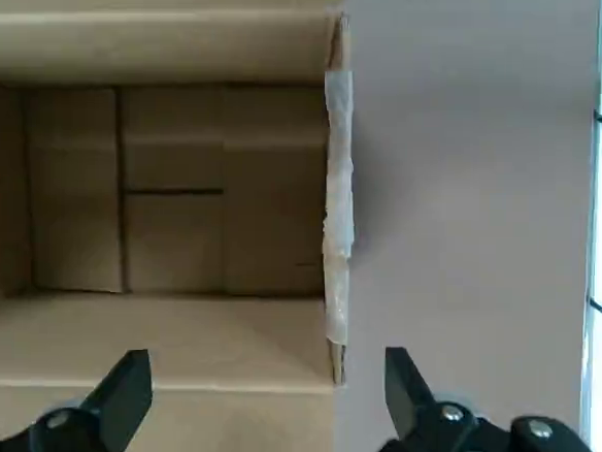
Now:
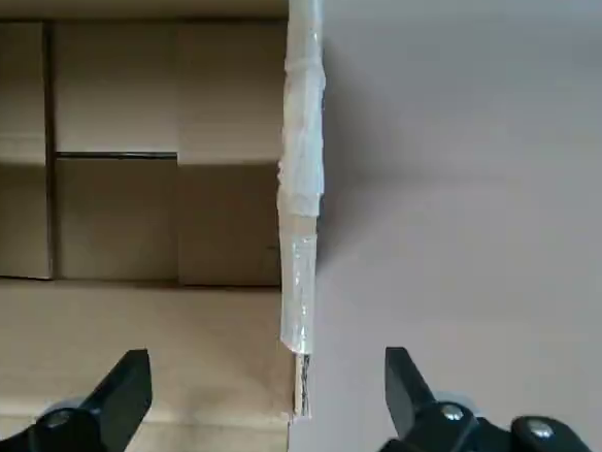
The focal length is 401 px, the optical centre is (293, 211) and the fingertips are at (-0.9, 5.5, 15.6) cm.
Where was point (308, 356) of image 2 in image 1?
[345, 345]
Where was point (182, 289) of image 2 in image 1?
[231, 298]
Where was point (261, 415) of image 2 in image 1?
[307, 385]
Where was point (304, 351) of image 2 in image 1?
[343, 343]
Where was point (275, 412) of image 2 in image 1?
[319, 383]
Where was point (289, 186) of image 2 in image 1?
[331, 237]
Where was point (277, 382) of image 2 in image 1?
[318, 361]
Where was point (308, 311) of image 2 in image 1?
[344, 316]
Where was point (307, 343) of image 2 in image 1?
[344, 337]
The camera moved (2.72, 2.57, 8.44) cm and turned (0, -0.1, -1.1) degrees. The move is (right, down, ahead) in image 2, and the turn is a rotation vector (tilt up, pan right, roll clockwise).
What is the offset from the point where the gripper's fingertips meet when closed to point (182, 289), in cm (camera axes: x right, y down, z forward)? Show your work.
In image 1: (231, 298)
Lens distortion: small
Corrected for the turn = (231, 298) rotated by (0, 0.1, 1.1) degrees = (230, 297)
Disparity in x = 230 − 182 = 48 px
Pixels from centre = 230 − 293 = -63 px
Depth = (focal length × move right − pixels from centre × move ahead) ÷ disparity = (401 × 2.72 − (-63) × 8.44) ÷ 48 = (1090.72 − (-531.72)) ÷ 48 = 1622.44 ÷ 48 = 33.8 cm
Right of the camera = (x − centre x) × depth ÷ focal length = (182 − 293) × 33.8 ÷ 401 = -9.4 cm
Down from the camera = (y − centre y) × depth ÷ focal length = (289 − 211) × 33.8 ÷ 401 = 6.6 cm
Offset = (right, down, depth) − fingertips = (-9.4, 6.6, 33.8) − (-0.9, 5.5, 15.6) = (-8.5, 1.1, 18.2) cm
Between the fingers? no
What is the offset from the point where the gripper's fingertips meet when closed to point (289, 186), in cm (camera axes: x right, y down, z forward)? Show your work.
In image 1: (331, 237)
Lens distortion: small
Corrected for the turn = (331, 237) rotated by (0, 0.1, 1.1) degrees = (331, 238)
Disparity in y = 238 − 186 = 52 px
Pixels from centre = 238 − 211 = 27 px
Depth = (focal length × move down − pixels from centre × move ahead) ÷ disparity = (401 × 2.57 − 27 × 8.44) ÷ 52 = (1030.57 − 227.88) ÷ 52 = 802.69 ÷ 52 = 15.4 cm
Right of the camera = (x − centre x) × depth ÷ focal length = (289 − 293) × 15.4 ÷ 401 = -0.2 cm
Down from the camera = (y − centre y) × depth ÷ focal length = (186 − 211) × 15.4 ÷ 401 = -1.0 cm
Offset = (right, down, depth) − fingertips = (-0.2, -1.0, 15.4) − (-0.9, 5.5, 15.6) = (0.7, -6.5, -0.2) cm
Between the fingers? no
